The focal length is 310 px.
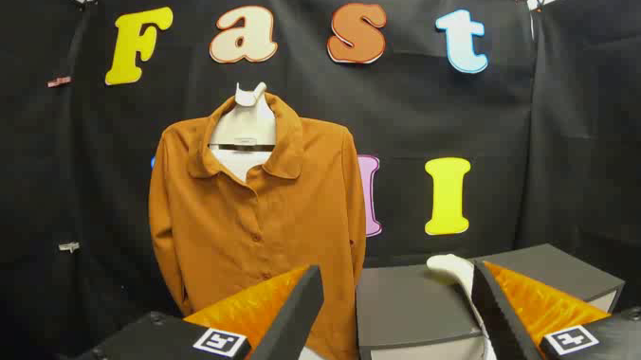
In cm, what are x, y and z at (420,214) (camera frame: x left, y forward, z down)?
(-34.5, 104.9, 14.6)

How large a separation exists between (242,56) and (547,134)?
1182 millimetres

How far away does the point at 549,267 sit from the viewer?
556 mm

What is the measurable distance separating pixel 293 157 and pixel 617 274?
3.631 ft

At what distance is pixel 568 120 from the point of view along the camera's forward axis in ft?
2.805

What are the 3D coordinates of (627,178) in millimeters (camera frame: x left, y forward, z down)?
(-947, 625, 41)

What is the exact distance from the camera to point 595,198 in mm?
767

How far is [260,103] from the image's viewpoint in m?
0.602

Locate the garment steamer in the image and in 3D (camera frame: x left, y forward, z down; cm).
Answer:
(451, 268), at (-26.9, 60.6, 23.0)

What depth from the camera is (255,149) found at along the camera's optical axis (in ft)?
1.955

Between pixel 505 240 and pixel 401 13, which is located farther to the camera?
pixel 505 240

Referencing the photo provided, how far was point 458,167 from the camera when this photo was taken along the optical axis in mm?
1019

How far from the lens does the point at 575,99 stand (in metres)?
0.822

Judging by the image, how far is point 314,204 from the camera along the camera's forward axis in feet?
1.926

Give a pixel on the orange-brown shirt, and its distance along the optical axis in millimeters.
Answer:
[256, 221], 590 millimeters

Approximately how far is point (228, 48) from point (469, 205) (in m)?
1.072

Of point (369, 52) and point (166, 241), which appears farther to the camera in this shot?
point (369, 52)

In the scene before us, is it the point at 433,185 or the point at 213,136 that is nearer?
the point at 213,136

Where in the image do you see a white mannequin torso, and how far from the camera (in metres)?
(244,132), 0.594 metres

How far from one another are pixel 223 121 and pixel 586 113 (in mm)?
1145
